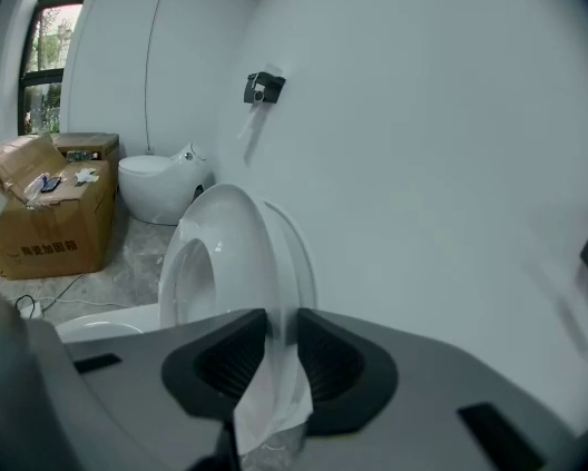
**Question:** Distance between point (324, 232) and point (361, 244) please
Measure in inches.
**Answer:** 4.3 in

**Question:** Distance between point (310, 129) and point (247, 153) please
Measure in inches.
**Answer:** 17.6 in

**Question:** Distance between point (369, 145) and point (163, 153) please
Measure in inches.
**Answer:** 69.9 in

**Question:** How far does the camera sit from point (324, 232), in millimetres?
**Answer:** 452 mm

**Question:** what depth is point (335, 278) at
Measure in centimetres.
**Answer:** 42.9 cm

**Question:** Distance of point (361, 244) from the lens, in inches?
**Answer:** 14.8 in

